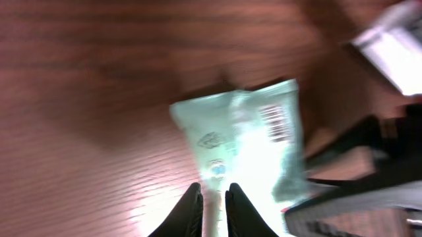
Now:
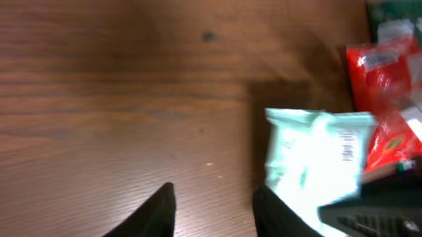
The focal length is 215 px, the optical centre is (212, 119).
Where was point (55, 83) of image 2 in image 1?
out of view
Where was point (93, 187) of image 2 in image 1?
[24, 180]
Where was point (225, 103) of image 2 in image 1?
[229, 50]
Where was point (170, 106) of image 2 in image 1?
[140, 54]
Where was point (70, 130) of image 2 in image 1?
out of view
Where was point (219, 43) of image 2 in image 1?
out of view
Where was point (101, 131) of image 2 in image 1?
[27, 94]
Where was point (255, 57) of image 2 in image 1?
out of view
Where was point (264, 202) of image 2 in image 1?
on the gripper
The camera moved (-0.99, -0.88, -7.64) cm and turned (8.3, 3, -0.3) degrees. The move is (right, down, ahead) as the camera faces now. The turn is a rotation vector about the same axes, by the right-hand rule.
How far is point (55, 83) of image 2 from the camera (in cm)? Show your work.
Match in image 1: out of view, so can't triangulate
Estimated depth: about 17.8 cm
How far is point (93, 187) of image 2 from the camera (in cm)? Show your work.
Match in image 1: (24, 180)
Lens distortion: small
Without the rotation = (24, 180) rotated by (-8.3, -3, 0.3) degrees = (-9, 218)
Parallax in x = -9 - 93 = -102 px
Pixels from centre = -9 - 212 = -221 px
Depth = (focal length * move right - pixels from centre * move ahead) / parallax = (215 * (-0.99) - (-221) * (-7.64)) / (-102) = (-212.85 - 1688.44) / (-102) = -1901.29 / (-102) = 18.6 cm
